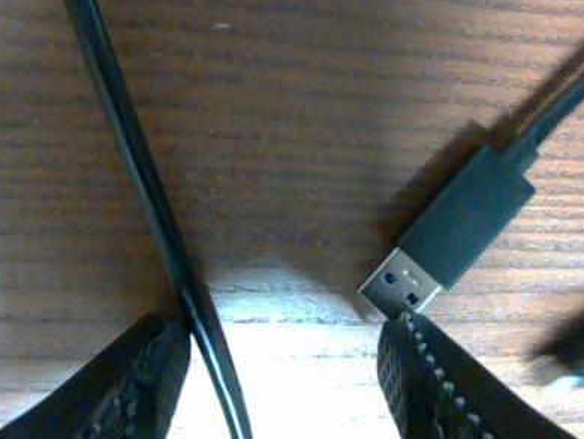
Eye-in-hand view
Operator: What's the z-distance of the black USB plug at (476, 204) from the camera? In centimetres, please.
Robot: roughly 10.0cm
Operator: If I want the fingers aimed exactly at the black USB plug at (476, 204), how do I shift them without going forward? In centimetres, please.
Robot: right 4.0cm and up 2.2cm
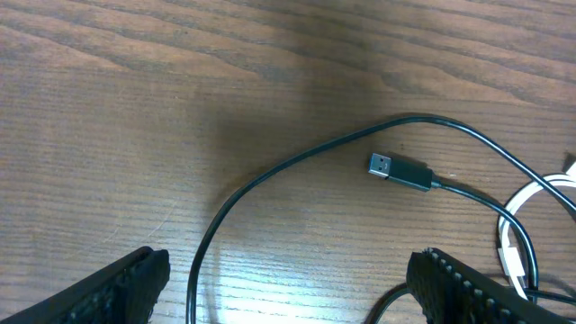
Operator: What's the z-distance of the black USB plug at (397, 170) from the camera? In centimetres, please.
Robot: roughly 18.3cm
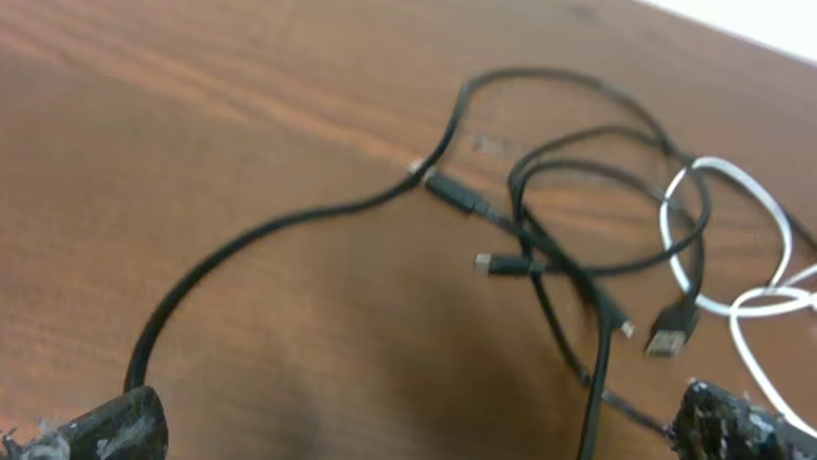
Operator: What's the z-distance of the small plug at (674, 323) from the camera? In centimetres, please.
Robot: roughly 23.9cm
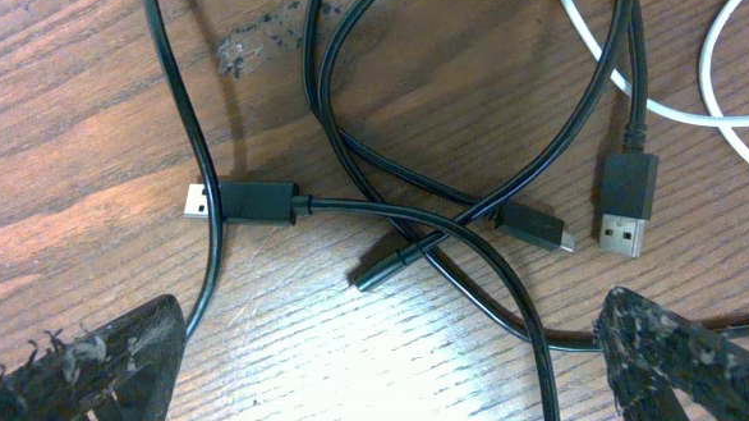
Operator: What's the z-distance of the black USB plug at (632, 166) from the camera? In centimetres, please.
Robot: roughly 13.3cm
